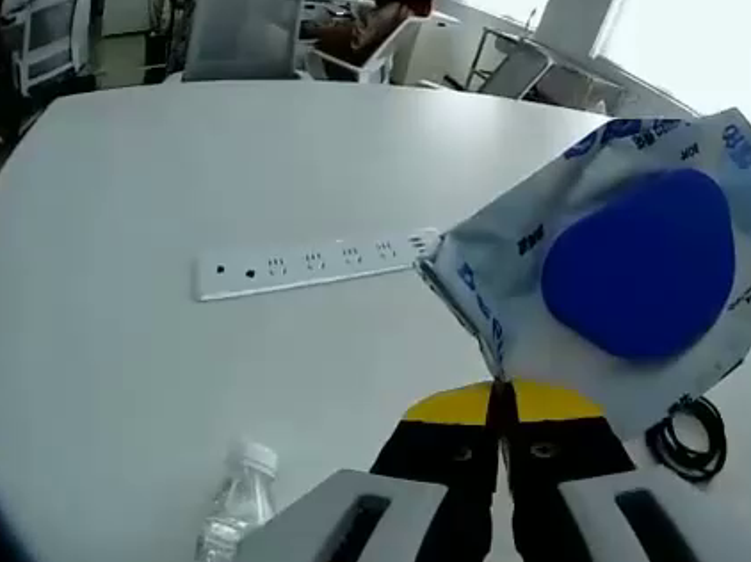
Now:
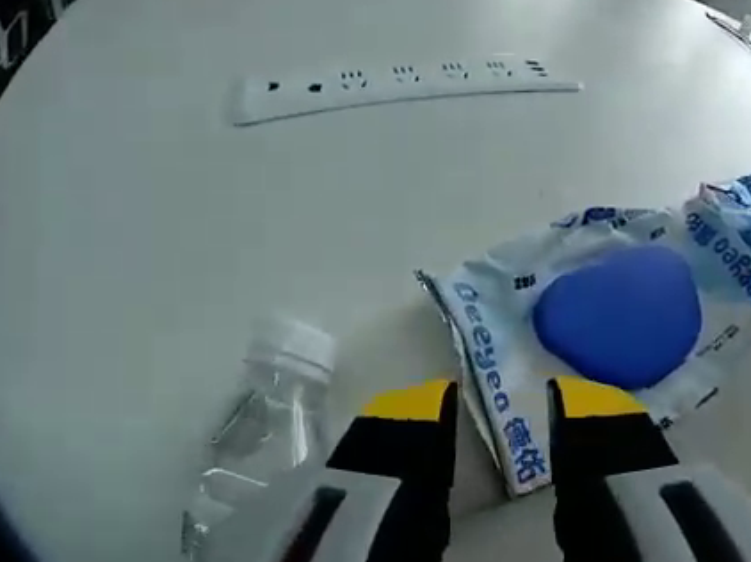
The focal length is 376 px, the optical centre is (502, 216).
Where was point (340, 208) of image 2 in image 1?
[274, 371]
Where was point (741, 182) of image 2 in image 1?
hidden
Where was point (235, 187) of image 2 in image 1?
[204, 350]
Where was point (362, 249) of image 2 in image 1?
[289, 399]
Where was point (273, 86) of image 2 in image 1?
[220, 268]
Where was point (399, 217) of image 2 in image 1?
[312, 378]
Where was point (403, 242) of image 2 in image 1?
[315, 394]
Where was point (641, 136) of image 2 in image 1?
hidden
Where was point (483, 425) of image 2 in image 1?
hidden
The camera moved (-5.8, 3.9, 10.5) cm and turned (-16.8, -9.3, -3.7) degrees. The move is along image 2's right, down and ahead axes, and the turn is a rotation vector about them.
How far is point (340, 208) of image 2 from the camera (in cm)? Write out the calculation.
Same point in image 1: (274, 371)
Lens distortion: too large to triangulate
Depth by eye ≈ 18.9 cm
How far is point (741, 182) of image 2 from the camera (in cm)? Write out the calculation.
Same point in image 1: hidden, so can't triangulate
Depth by eye ≈ 32.5 cm
